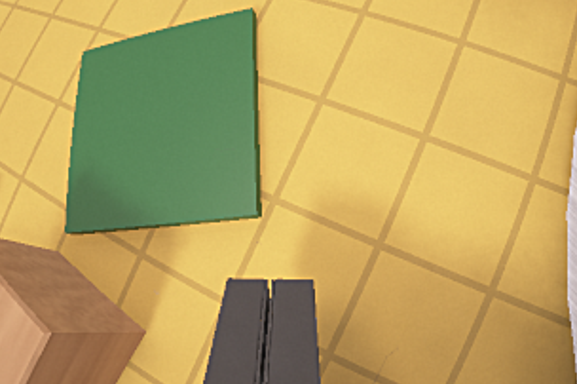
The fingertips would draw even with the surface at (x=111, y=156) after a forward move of six centimetres.
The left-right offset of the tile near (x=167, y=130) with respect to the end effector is four centimetres to the left.
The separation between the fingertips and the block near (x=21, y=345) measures six centimetres.
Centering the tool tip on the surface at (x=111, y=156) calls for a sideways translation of six centimetres to the left.
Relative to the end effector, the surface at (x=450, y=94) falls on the right.
